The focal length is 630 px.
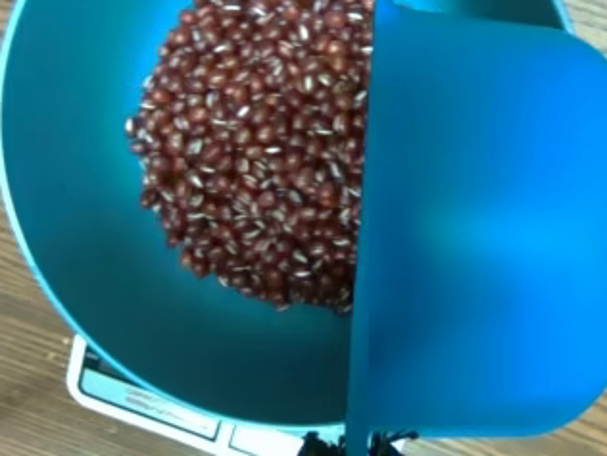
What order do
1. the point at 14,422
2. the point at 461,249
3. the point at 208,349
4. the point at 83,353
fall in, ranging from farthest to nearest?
the point at 14,422, the point at 83,353, the point at 208,349, the point at 461,249

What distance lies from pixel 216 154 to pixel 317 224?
4.4cm

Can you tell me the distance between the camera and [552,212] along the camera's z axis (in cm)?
9.9

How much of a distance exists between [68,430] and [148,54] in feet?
0.625

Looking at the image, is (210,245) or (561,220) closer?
(561,220)

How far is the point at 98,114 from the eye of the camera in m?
0.220

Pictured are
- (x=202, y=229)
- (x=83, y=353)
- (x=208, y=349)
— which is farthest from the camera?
(x=83, y=353)

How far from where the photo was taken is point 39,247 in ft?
0.632

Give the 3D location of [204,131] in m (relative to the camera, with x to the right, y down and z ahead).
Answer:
(-0.034, -0.034, 0.227)

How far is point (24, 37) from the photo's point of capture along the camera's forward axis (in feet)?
0.606

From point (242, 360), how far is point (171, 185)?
0.069 m

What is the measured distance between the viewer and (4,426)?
0.317 meters

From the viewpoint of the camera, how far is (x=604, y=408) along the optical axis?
0.273 meters

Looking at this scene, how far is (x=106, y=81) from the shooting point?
0.723ft

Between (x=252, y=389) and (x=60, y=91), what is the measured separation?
4.39 inches

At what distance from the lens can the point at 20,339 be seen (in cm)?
31.0

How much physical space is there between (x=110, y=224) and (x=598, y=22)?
0.689 feet

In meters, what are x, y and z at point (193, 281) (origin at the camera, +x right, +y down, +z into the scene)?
(-0.040, 0.020, 0.237)

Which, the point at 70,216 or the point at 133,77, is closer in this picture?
the point at 70,216

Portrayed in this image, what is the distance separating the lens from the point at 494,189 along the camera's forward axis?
0.321 ft

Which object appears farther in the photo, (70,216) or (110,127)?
(110,127)

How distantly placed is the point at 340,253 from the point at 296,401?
0.057 m

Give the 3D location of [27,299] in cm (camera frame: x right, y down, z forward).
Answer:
(-12.9, 3.4, 30.6)
